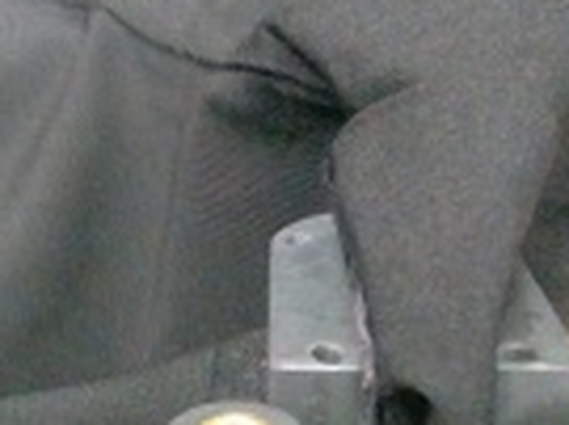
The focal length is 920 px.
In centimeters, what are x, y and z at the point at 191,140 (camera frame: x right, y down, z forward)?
(-1.5, -1.2, 15.0)

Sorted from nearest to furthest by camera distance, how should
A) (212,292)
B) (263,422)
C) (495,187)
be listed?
(263,422) → (495,187) → (212,292)

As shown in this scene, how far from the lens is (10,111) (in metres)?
0.158

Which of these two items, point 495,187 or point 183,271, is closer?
point 495,187

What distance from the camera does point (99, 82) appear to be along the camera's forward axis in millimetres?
160

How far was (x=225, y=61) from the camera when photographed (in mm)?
160

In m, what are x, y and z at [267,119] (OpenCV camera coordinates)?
(-0.003, -0.014, 0.141)

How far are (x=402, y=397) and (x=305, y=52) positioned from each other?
66mm

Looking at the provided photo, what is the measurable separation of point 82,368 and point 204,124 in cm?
4.4

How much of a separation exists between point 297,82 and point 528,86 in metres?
0.043

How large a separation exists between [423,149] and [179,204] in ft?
0.169

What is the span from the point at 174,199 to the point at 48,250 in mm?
21

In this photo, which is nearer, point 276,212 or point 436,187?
point 436,187

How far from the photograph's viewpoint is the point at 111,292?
0.139 m

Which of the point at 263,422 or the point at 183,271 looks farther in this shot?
the point at 183,271

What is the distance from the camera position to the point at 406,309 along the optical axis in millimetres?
87

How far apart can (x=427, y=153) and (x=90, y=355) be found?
0.060m

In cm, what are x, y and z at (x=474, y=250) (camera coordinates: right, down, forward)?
(1.9, 0.4, 9.1)

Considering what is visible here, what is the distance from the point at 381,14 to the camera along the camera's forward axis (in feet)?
0.433

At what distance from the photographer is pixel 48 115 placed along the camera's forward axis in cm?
15.8

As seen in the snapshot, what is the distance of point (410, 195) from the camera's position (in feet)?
0.320

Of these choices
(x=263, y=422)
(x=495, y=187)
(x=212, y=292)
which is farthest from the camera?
(x=212, y=292)

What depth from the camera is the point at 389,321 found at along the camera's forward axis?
8.6cm
